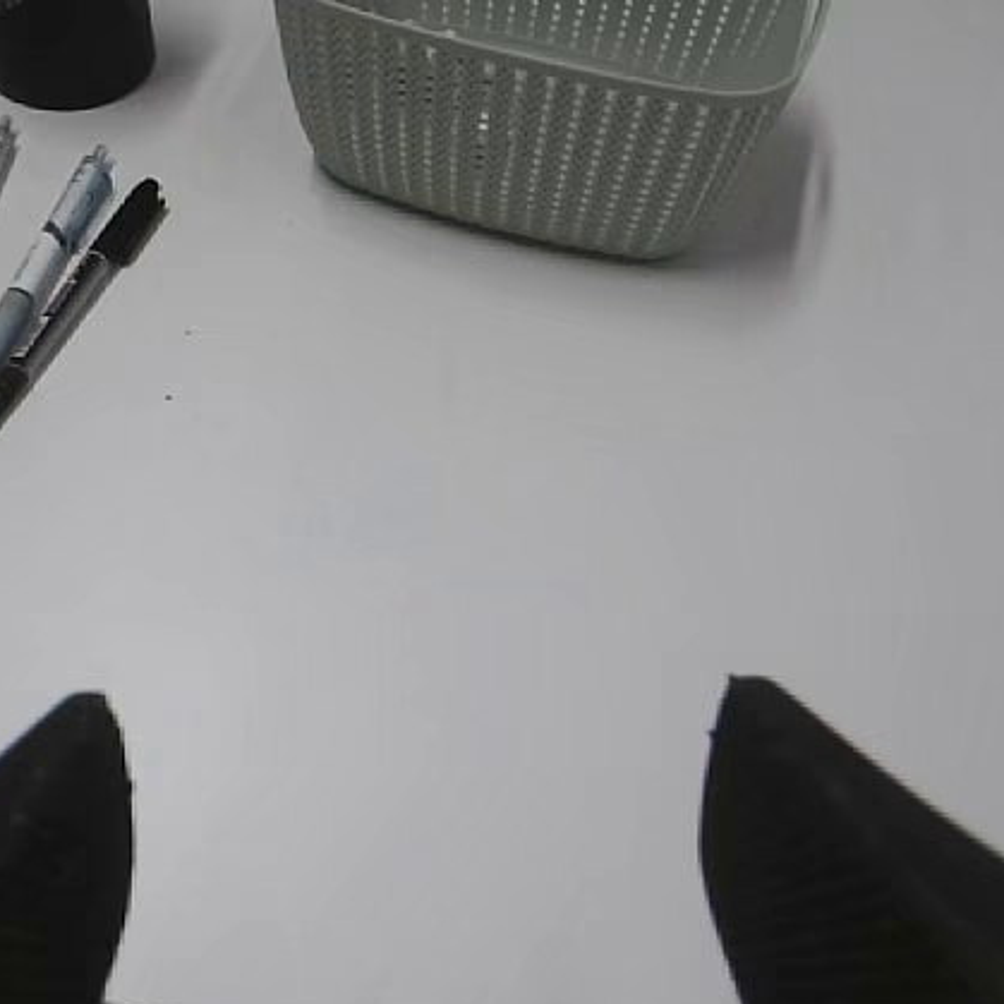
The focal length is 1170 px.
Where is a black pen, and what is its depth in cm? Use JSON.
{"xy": [140, 214], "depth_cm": 47.8}
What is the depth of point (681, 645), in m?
0.386
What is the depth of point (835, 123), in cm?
55.2
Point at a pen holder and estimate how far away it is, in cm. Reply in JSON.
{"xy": [51, 53], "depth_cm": 50.1}
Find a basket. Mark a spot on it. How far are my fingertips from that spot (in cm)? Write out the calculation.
Where the fingertips would meet: pixel (424, 778), depth ≈ 12.1 cm
Basket: pixel (593, 125), depth ≈ 42.6 cm
Ahead = object depth − fingertip depth = 42.6 − 12.1 = 30.5 cm
Right of the fingertips ≈ 5.8 cm
Down from the fingertips ≈ -17.2 cm
Straight-line distance = √(ahead² + right² + down²) = √(30.5² + 5.8² + (-17.2)²) = 35.5 cm
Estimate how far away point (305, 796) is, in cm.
34.9
